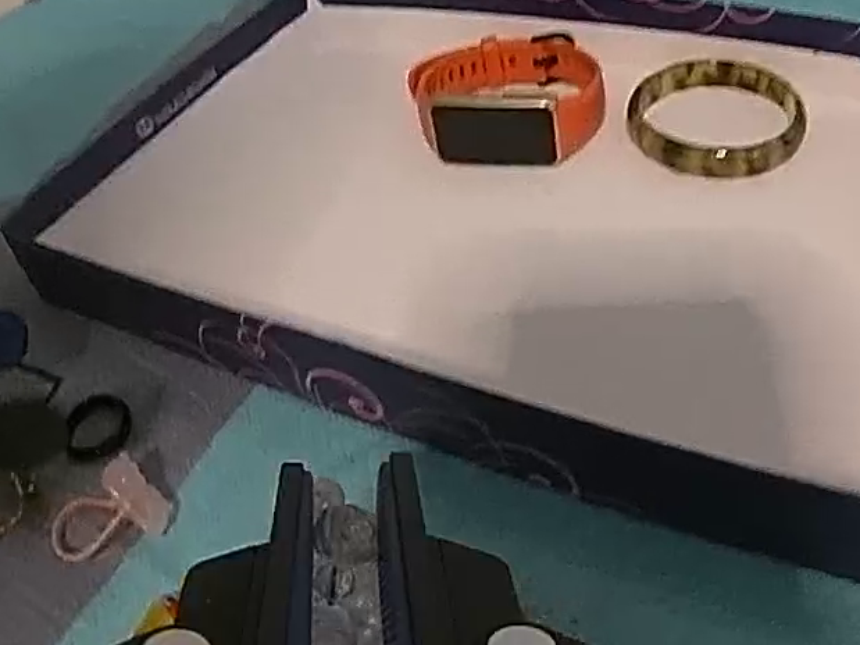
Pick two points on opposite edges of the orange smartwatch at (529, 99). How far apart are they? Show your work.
Actual size: about 6.2 cm
Opposite edges: (417, 106), (604, 96)
Apparent size = sqrt((604 - 417)^2 + (106 - 96)^2) = 187 px
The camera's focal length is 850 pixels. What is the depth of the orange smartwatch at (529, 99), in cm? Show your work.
Distance = focal length * actual size / apparent size = 850 * 6.2 / 187 = 28.2 cm
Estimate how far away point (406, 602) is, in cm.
8.9
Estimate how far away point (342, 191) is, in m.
0.289
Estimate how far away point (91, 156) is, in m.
0.300
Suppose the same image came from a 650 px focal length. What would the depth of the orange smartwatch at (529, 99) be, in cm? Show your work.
Distance = focal length * actual size / apparent size = 650 * 6.2 / 187 = 21.6 cm
